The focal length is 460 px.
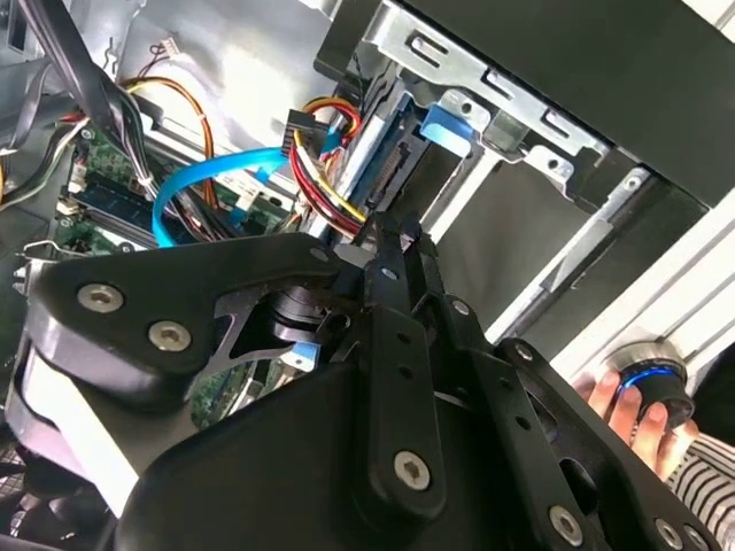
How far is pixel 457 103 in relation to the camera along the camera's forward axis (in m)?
0.142

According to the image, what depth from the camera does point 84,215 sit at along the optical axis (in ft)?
1.002

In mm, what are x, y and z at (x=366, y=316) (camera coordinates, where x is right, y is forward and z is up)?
(0, 98, -9)

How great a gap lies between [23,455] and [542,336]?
0.371m

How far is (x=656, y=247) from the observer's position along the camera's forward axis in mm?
150

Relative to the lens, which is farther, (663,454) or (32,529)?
(663,454)

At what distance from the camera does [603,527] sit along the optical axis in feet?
0.278

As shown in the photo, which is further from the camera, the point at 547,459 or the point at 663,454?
the point at 663,454

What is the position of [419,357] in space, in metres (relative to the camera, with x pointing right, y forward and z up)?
(0.011, 0.088, -0.016)

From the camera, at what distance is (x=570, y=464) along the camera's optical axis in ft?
0.328

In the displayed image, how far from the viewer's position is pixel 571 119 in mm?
134

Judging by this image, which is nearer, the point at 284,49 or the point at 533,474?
the point at 533,474

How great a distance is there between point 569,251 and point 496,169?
5.92 inches

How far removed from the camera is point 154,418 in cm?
6.7

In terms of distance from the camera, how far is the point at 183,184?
0.189 meters

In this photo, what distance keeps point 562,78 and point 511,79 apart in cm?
1.3

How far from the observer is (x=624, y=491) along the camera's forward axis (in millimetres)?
84

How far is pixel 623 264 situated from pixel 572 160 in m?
0.040

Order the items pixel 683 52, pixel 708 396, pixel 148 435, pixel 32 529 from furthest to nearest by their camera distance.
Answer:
pixel 708 396 > pixel 32 529 > pixel 683 52 > pixel 148 435

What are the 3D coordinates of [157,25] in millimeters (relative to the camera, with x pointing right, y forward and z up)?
(-124, 270, 149)

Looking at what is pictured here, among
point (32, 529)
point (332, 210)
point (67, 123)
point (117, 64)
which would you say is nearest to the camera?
point (332, 210)

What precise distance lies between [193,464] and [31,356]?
0.033m

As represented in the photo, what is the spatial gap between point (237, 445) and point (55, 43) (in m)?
0.176
